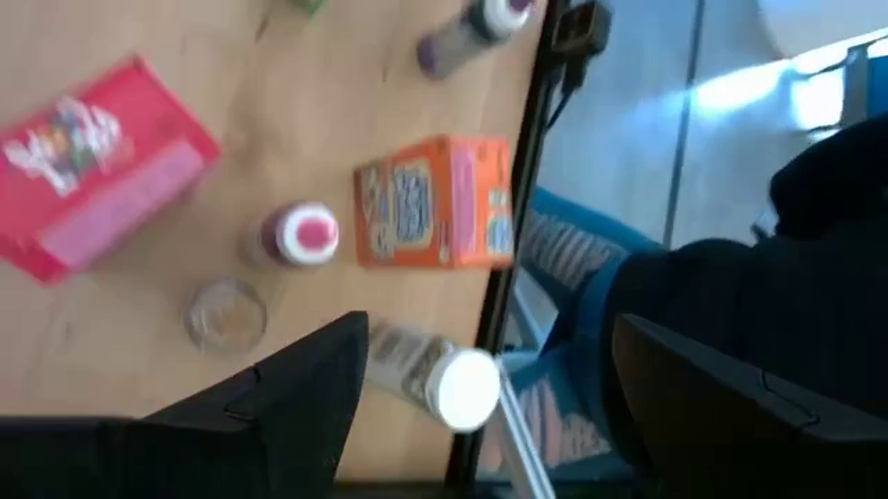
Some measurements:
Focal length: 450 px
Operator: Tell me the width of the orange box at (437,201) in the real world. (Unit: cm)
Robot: 7.1 centimeters
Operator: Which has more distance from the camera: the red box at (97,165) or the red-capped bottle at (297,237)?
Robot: The red-capped bottle is deeper.
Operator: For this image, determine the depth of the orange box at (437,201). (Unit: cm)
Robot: Roughly 24.0 centimeters from the viewpoint.
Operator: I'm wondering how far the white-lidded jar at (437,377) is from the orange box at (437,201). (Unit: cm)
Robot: Approximately 9.7 centimeters.
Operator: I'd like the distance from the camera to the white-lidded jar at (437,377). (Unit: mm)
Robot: That's 249 millimeters.
